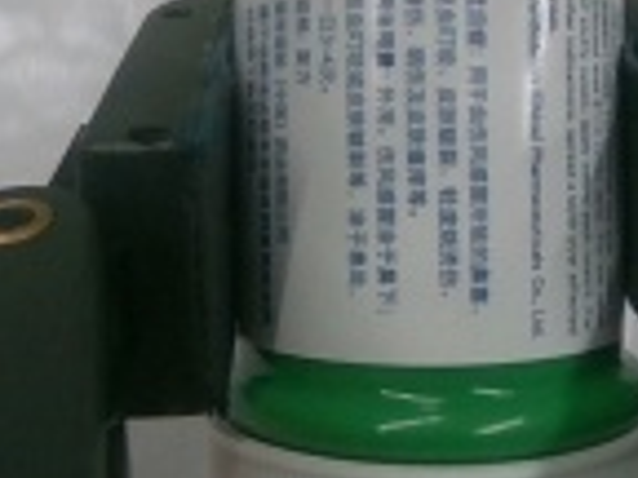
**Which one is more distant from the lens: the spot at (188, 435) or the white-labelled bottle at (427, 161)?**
The spot at (188, 435) is the farther one.

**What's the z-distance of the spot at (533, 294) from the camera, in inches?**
Estimated at 3.5 inches.

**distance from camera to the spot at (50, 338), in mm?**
65 millimetres, roughly.

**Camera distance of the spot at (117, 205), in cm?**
The spot at (117, 205) sits about 8.0 centimetres away.

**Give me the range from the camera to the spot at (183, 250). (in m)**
Looks like 0.081 metres.

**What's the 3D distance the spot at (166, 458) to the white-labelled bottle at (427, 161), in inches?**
Roughly 3.5 inches in a straight line.

